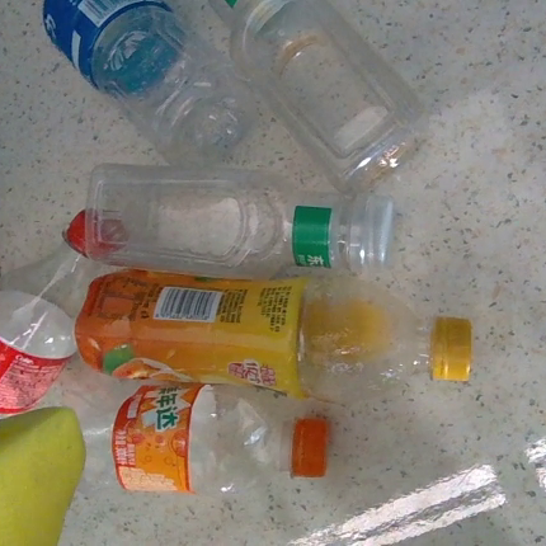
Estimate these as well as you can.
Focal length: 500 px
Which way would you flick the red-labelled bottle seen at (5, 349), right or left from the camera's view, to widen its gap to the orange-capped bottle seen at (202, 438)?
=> left
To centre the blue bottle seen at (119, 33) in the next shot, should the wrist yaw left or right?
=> left
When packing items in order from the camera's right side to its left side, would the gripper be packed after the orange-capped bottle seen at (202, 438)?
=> no
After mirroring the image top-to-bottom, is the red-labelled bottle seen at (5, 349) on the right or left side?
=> left
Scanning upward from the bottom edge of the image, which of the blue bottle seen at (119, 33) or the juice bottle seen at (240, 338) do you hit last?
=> the blue bottle
